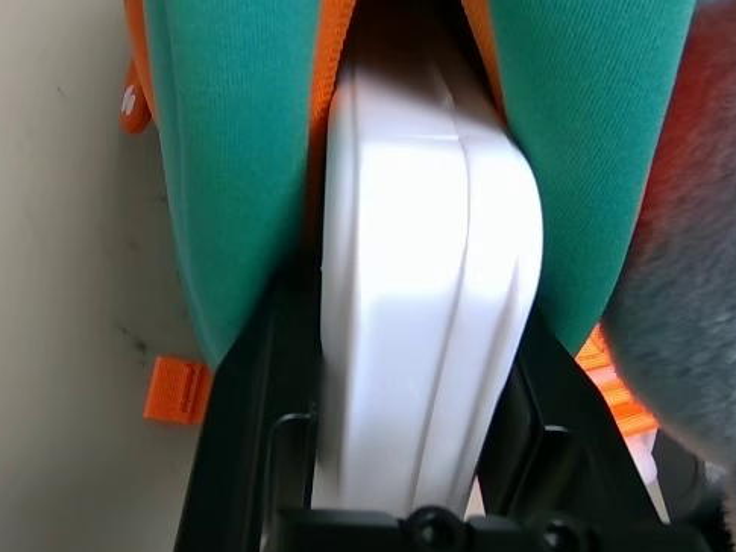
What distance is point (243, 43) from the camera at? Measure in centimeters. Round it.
The range from the camera to point (243, 43) is 8 cm.
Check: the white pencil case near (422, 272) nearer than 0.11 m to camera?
yes
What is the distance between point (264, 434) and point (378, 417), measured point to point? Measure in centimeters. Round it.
The direct distance between point (264, 434) and point (378, 417) works out to 2 cm.
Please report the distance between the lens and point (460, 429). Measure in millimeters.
The z-distance from the camera to point (460, 429) is 95 mm.
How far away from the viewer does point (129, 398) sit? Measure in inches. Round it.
From the viewpoint of this photo, point (129, 398) is 8 in away.
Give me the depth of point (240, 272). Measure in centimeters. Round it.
The range from the camera to point (240, 272) is 11 cm.
